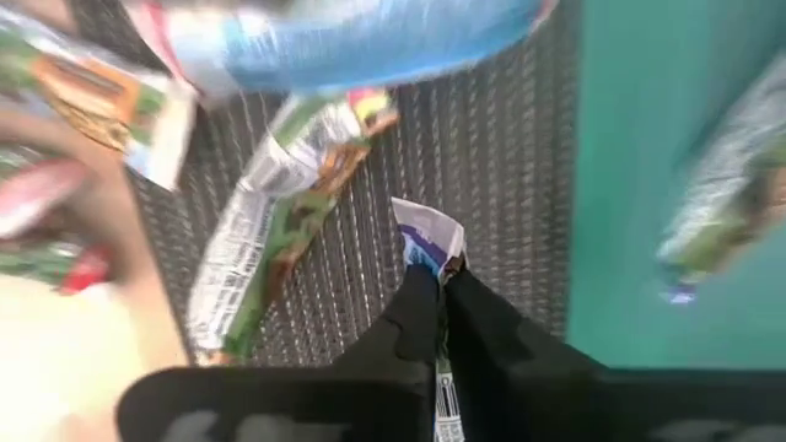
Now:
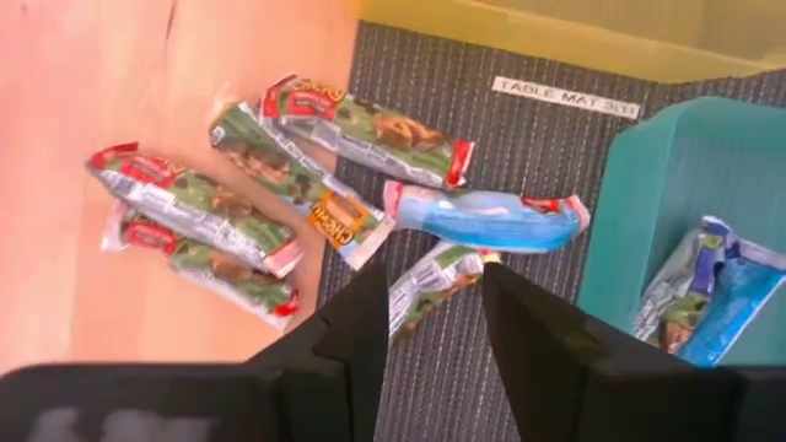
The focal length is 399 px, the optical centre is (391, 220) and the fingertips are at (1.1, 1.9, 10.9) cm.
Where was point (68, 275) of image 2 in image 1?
out of view
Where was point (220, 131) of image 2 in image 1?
out of view
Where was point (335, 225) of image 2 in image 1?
[92, 121]
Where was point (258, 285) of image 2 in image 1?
[13, 253]
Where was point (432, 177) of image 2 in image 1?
out of view
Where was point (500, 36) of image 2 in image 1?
out of view
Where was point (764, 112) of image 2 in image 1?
out of view
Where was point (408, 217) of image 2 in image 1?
[204, 71]
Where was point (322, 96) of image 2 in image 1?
out of view
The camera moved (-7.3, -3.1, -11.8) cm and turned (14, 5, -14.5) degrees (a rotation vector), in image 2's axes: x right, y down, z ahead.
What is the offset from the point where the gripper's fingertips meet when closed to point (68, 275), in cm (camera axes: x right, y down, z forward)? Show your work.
Same point in image 1: out of view, so can't triangulate
Depth ≈ 25.9 cm
Right of the camera ≈ -21.3 cm
Down from the camera ≈ 3.6 cm
From the fingertips = (right, down, depth) - fingertips = (-21.3, 3.6, 25.9) - (1.1, 1.9, 10.9) = (-22.4, 1.7, 15.0) cm
Between the fingers? no
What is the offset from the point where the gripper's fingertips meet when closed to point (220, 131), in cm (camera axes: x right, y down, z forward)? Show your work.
Same point in image 1: out of view, so can't triangulate
Depth ≈ 24.2 cm
Right of the camera = (x - centre x) * depth / focal length = (220 - 391) * 24.2 / 399 = -10.4 cm
Down from the camera = (y - centre y) * depth / focal length = (131 - 220) * 24.2 / 399 = -5.4 cm
From the fingertips = (right, down, depth) - fingertips = (-10.4, -5.4, 24.2) - (1.1, 1.9, 10.9) = (-11.5, -7.3, 13.3) cm
Between the fingers? no
